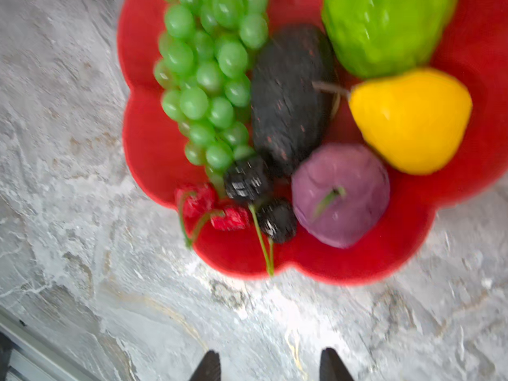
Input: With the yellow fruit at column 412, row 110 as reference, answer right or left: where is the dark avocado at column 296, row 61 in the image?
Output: left
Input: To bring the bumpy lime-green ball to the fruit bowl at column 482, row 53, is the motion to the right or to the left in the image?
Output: right
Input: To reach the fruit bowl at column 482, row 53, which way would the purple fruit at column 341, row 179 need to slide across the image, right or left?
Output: right
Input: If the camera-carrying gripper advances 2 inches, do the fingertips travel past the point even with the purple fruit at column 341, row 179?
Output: no
